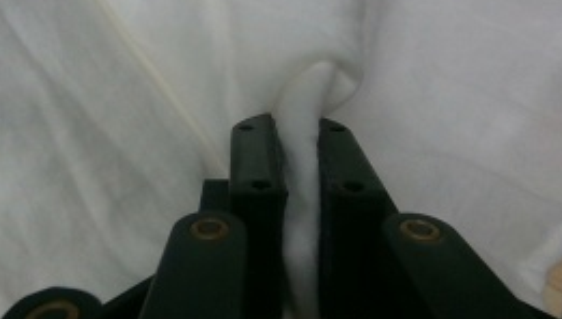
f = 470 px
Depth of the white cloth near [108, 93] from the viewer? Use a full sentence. The depth at the white cloth near [108, 93] is 16.1 centimeters.
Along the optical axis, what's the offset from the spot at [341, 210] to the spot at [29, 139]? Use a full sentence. The distance from the camera to the spot at [29, 139] exceeds that to the spot at [341, 210] by 6.6 centimeters.
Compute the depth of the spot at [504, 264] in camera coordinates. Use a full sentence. The picture puts the spot at [504, 264] at a depth of 13.5 centimeters.
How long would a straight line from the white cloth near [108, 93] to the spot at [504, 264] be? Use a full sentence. The real-world distance between the white cloth near [108, 93] and the spot at [504, 264] is approximately 13.5 centimeters.
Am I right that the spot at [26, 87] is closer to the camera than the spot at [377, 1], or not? yes
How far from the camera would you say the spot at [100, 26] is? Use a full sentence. In this image, the depth of the spot at [100, 26] is roughly 16.9 centimeters.
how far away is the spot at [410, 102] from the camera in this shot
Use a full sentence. Seen from the camera, the spot at [410, 102] lies at a depth of 17.2 centimeters.
